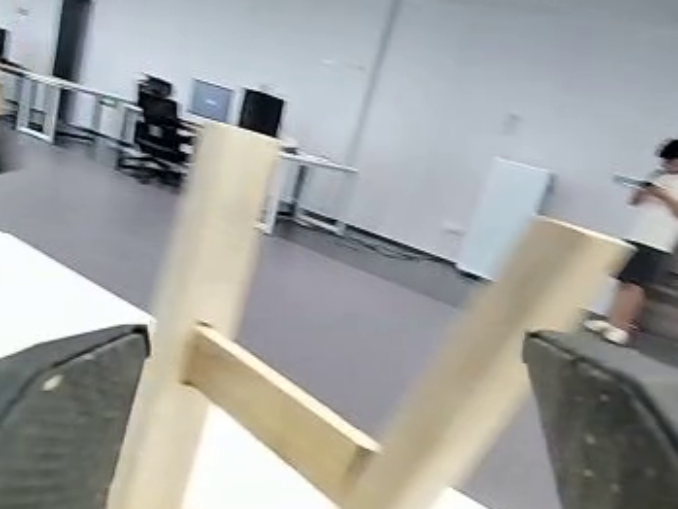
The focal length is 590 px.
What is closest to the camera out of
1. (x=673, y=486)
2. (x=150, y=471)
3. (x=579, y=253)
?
(x=673, y=486)

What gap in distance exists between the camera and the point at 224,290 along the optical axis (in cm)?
27.5

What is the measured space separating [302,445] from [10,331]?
0.41 meters

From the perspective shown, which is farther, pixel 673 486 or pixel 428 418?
pixel 428 418

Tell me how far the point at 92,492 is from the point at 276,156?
22.0 cm

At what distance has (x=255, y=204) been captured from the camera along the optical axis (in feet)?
0.92

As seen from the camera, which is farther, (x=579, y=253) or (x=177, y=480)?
(x=177, y=480)

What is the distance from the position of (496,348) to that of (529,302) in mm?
16

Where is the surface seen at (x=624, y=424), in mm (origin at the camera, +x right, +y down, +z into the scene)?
(34, 20, 68)

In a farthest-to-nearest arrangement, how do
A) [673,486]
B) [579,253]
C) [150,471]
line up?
[150,471] > [579,253] > [673,486]

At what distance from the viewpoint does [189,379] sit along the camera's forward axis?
26.4 cm

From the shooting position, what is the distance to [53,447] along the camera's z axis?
0.223 ft

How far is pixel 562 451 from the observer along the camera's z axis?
0.264 feet

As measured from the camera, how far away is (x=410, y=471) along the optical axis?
0.17 meters

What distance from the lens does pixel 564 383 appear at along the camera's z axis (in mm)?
82

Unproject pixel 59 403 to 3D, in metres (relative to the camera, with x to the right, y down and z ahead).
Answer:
(-0.033, 0.018, 0.069)

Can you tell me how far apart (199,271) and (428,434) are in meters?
0.14

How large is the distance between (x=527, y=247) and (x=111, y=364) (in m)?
0.12

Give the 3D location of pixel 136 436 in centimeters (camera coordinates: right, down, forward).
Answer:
(-9.2, 8.3, 26.4)

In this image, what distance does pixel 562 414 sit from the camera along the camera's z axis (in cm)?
8.2

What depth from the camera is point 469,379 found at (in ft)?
0.54

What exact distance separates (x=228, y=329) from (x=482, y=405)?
14.8 cm
